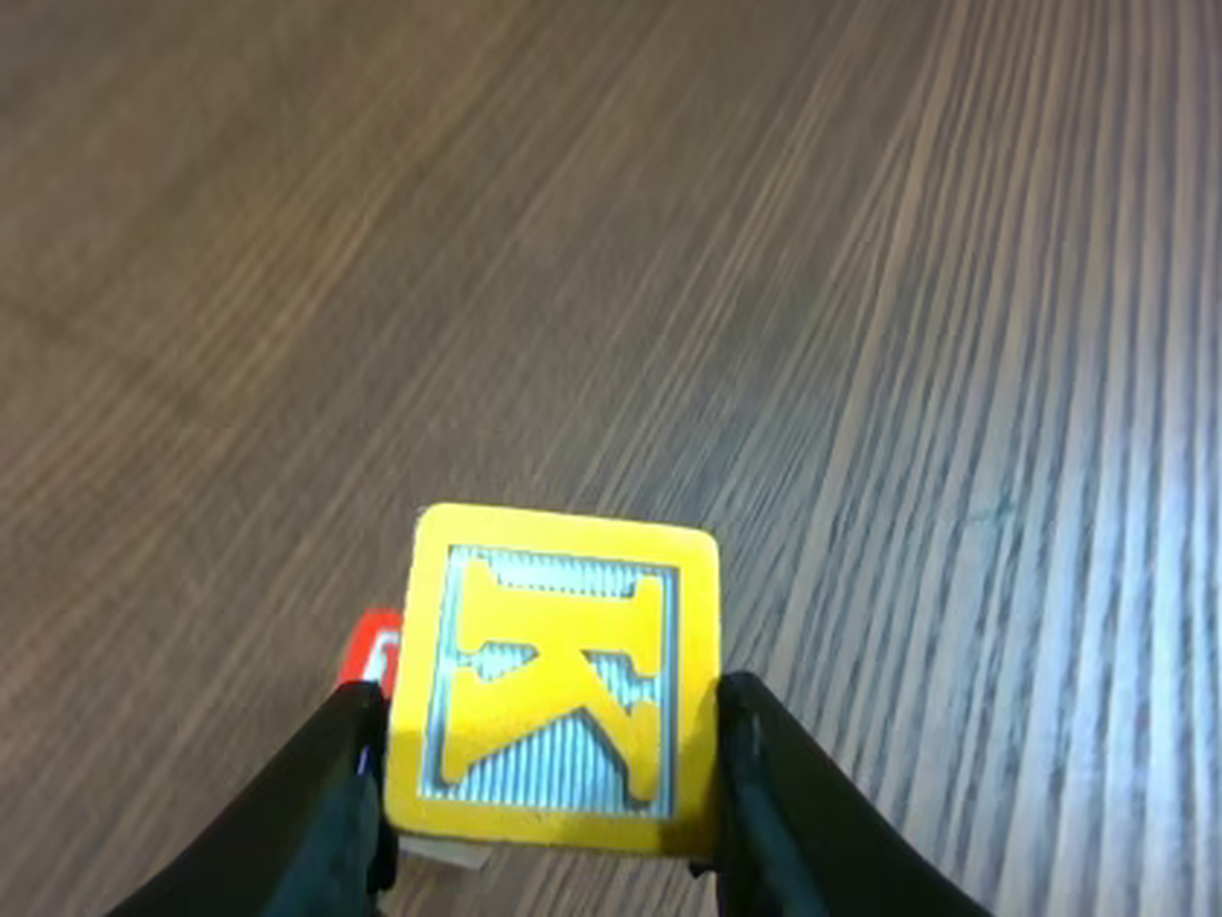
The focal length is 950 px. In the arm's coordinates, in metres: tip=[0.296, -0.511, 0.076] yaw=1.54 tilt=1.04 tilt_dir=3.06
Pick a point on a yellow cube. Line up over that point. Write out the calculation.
Yellow cube: at (565, 671)
Where the gripper would land: (541, 731)
Error right in the picture ≈ 0.001 m
Error up in the picture ≈ 0.003 m
Picture right, in the arm's axes = (cos(yaw), sin(yaw)) = (cos(1.54), sin(1.54)) = (0.031, 1.000)
Picture up, in the arm's axes = (-sin(yaw), cos(yaw)) = (-1.000, 0.031)
Move = error right × picture right + error up × picture up = 0.001 × (0.031, 1.000) + 0.003 × (-1.000, 0.031) = (-0.003, 0.001) m
Target = tip + move = (0.296, -0.511) + (-0.003, 0.001) = (0.293, -0.510) m
Length of the move = √((-0.003)² + 0.001²) = 0.003 m
Lined up before moving (within 0.02 m)? 0.003 < 0.02, so yes
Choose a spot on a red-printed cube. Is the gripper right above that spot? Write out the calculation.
Red-printed cube: at (370, 647)
Where the gripper would land: (541, 731)
Error right in the picture ≈ -0.024 m
Error up in the picture ≈ 0.025 m
Picture right, in the arm's axes = (cos(yaw), sin(yaw)) = (cos(1.54), sin(1.54)) = (0.031, 1.000)
Picture up, in the arm's axes = (-sin(yaw), cos(yaw)) = (-1.000, 0.031)
Move = error right × picture right + error up × picture up = -0.024 × (0.031, 1.000) + 0.025 × (-1.000, 0.031) = (-0.026, -0.023) m
Target = tip + move = (0.296, -0.511) + (-0.026, -0.023) = (0.270, -0.534) m
Length of the move = √((-0.026)² + (-0.023)²) = 0.035 m
Lined up (within 0.02 m)? 0.035 ≥ 0.02, so no
